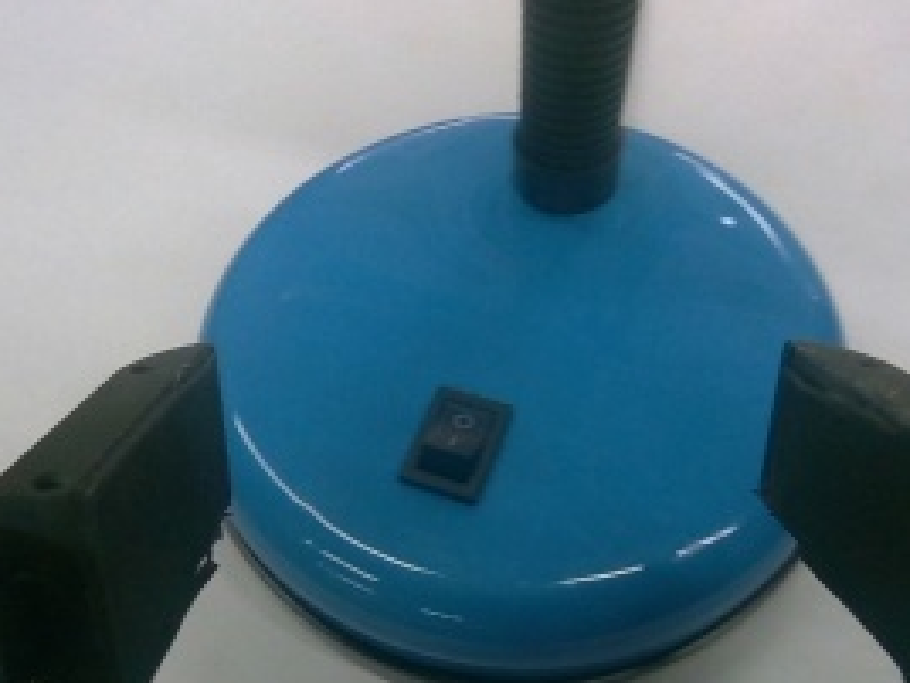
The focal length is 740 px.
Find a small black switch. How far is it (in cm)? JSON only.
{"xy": [466, 419], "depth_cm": 13.7}
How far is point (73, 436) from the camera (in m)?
0.07
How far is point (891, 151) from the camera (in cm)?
20.8
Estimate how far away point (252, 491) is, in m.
0.14
